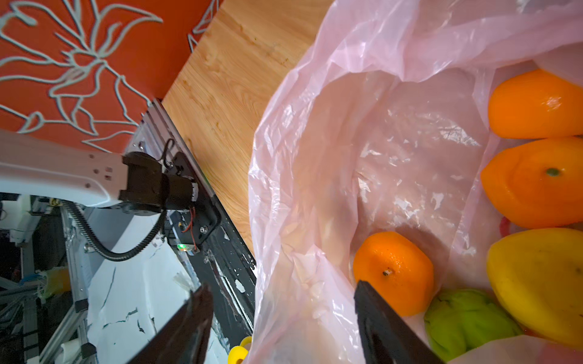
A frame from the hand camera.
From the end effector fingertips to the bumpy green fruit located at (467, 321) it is 0.181 metres.
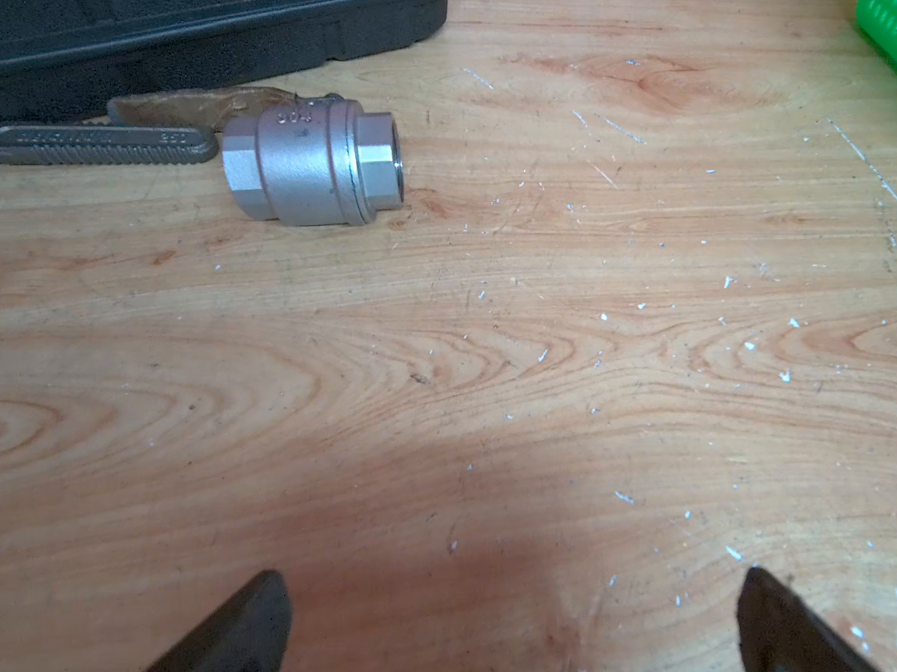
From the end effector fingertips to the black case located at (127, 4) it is 0.270 metres.
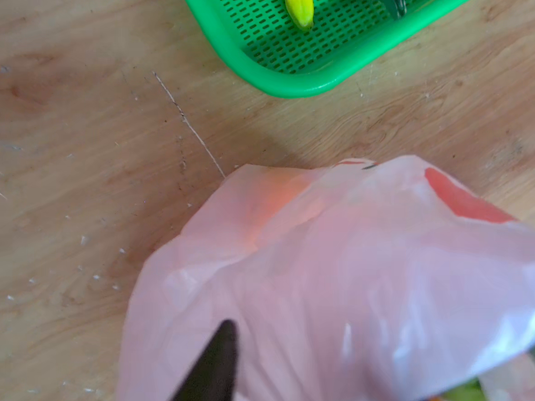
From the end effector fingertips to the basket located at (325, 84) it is 0.169 metres.
